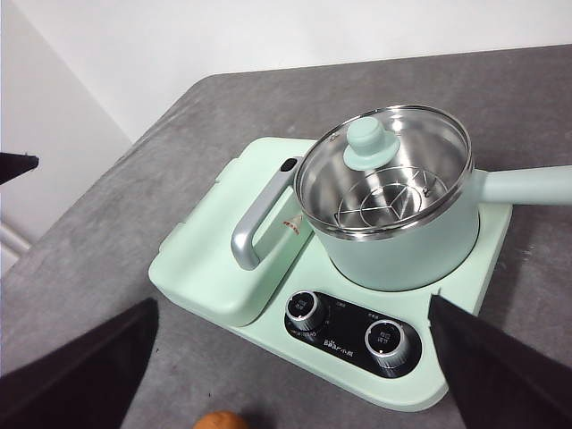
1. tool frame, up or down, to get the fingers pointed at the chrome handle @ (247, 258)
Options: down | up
down
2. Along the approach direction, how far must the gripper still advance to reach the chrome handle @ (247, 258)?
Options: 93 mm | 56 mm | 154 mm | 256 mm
256 mm
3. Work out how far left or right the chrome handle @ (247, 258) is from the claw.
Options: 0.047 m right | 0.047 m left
0.047 m left
